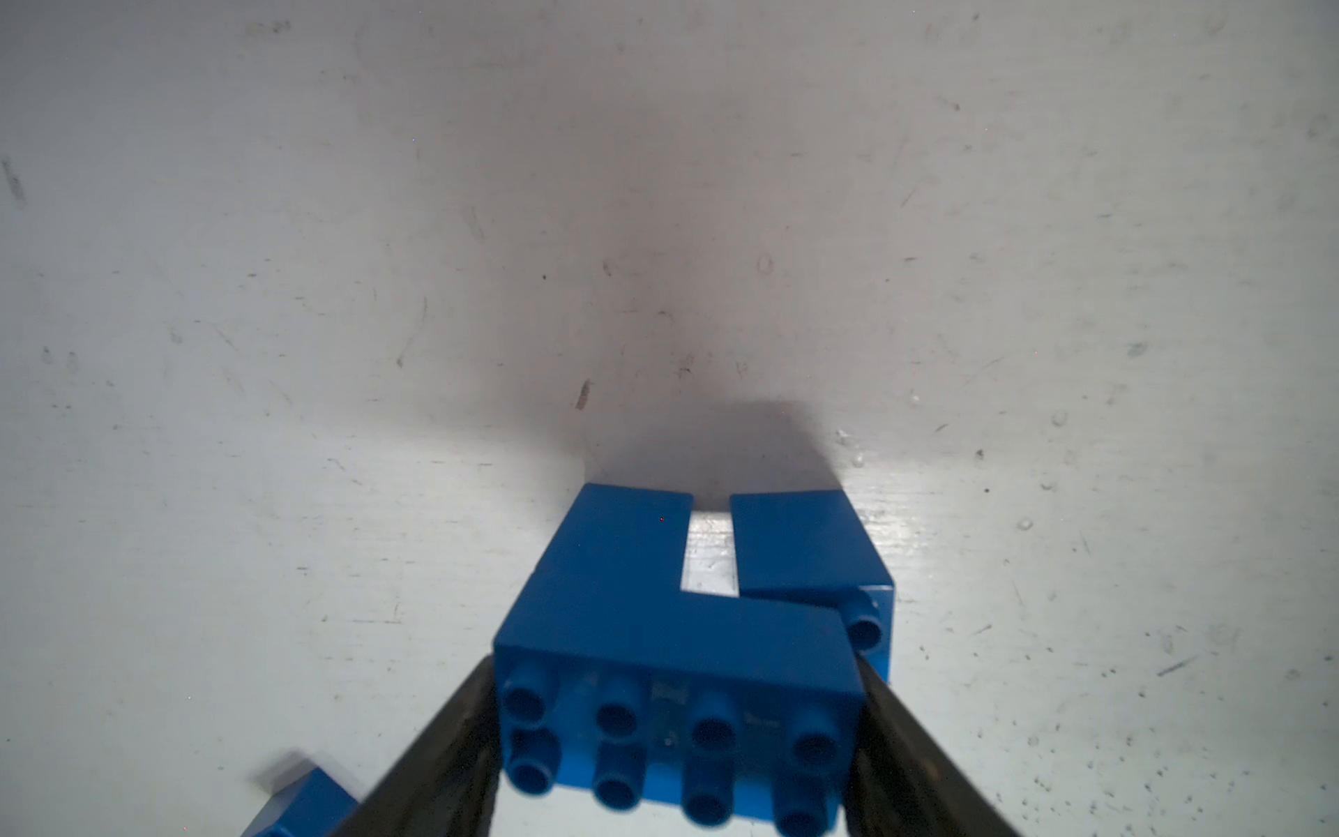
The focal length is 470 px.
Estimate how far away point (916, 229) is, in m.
0.105
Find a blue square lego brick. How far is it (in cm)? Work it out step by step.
Location: (806, 556)
Opposite edges: (739, 590), (892, 582)
Size in pixels = sqrt((892 - 739)^2 + (590 - 582)^2) = 153 px
Physical size ≈ 3.1 cm
Depth = focal length * physical size / size in pixels = 470 * 3.1 / 153 = 9.5 cm
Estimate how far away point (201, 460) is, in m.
0.141
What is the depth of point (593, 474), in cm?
13.3
